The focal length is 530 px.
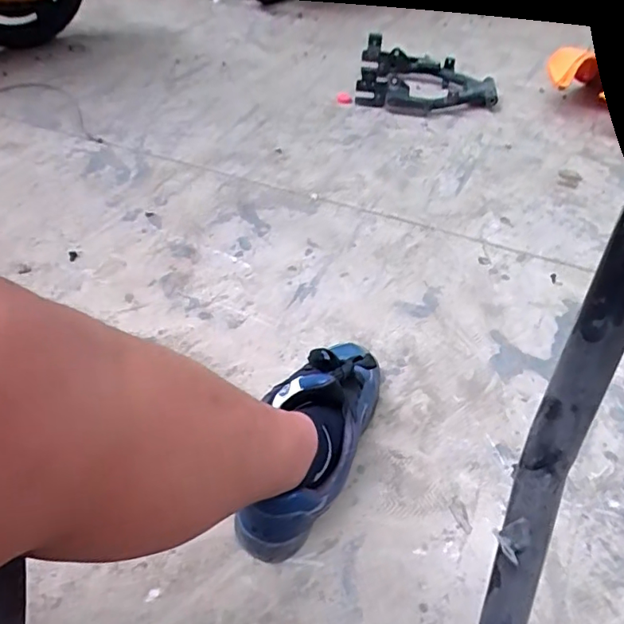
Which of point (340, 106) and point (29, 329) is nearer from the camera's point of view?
point (29, 329)

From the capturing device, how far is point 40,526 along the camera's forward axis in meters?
0.202

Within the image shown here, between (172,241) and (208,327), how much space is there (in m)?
0.205

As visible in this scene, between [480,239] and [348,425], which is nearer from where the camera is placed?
[348,425]

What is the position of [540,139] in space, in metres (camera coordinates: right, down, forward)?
(0.536, -0.404, 1.238)

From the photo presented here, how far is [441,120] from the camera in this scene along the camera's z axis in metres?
1.270

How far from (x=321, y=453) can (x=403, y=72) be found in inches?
48.98

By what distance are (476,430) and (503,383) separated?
0.090m

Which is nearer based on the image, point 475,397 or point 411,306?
point 475,397

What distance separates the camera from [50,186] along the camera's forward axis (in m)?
0.908

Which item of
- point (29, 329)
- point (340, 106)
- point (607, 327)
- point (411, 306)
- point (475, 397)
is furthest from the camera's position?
point (340, 106)

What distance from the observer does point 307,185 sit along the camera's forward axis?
3.486 ft

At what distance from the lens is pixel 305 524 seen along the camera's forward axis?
507 millimetres

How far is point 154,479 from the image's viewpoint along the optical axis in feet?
0.821

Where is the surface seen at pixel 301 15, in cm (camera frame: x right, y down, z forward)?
(-4.0, -109.9, 195.8)

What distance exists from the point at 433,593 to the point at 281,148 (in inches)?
36.02

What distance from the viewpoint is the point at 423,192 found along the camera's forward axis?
104.1 cm

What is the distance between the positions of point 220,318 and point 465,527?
1.361 feet

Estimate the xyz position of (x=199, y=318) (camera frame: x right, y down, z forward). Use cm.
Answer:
(-16.0, 1.0, 75.2)

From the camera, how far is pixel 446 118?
128.3 cm

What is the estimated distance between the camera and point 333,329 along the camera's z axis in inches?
29.93

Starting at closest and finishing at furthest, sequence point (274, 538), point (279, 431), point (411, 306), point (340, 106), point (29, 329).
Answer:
point (29, 329) → point (279, 431) → point (274, 538) → point (411, 306) → point (340, 106)

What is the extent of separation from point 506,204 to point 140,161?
0.708 meters
